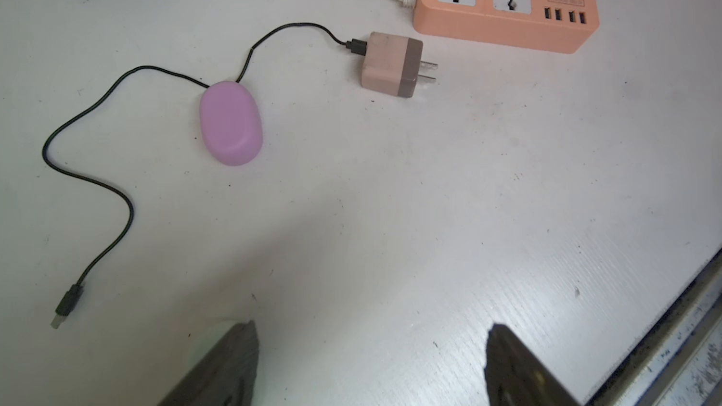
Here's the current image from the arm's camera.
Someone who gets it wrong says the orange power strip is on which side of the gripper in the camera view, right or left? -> left
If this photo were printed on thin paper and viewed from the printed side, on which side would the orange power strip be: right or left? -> right
